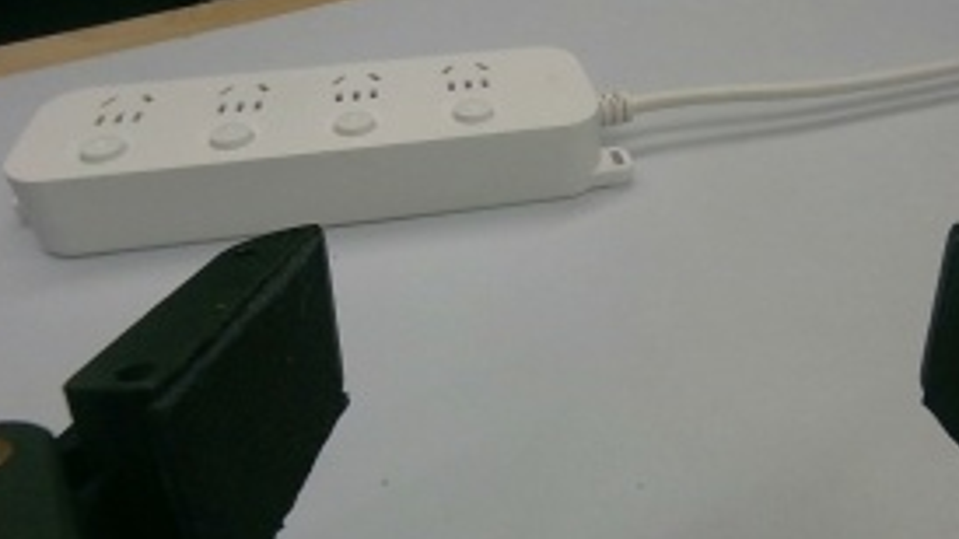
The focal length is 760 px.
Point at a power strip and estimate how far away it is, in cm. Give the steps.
Position in the image: (250, 152)
Edges: (10, 180), (597, 112)
Apparent size = √((597 − 10)² + (180 − 112)²) = 591 px
True size ≈ 19.5 cm
Depth = focal length × true size ÷ apparent size = 760 × 19.5 ÷ 591 = 25.1 cm
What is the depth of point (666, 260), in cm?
26.0
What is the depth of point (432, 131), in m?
0.26
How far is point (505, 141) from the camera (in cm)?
26.6
